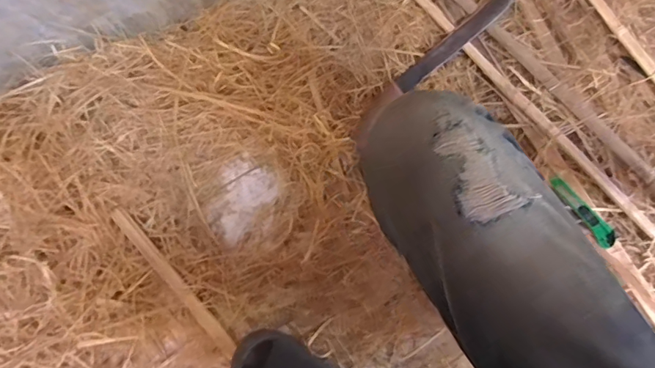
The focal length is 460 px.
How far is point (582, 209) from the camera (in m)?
0.776
